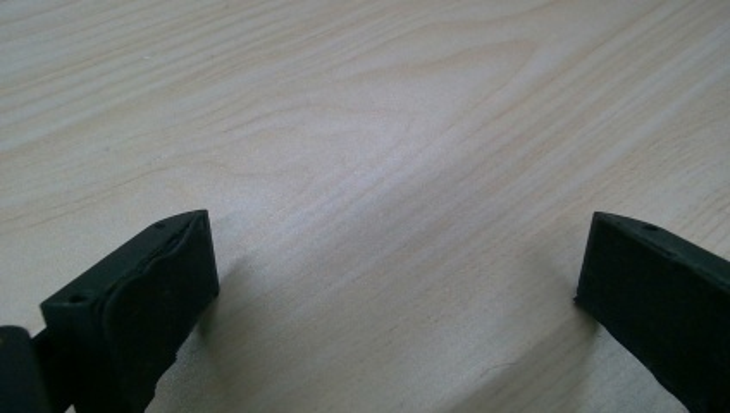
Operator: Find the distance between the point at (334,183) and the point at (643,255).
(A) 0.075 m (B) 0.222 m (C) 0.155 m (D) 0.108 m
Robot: A
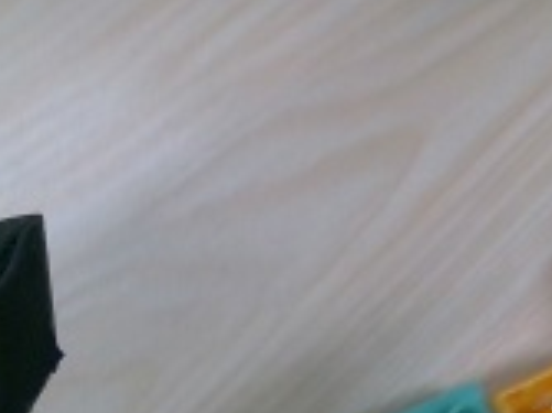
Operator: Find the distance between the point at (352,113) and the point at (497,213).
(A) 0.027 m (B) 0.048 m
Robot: B
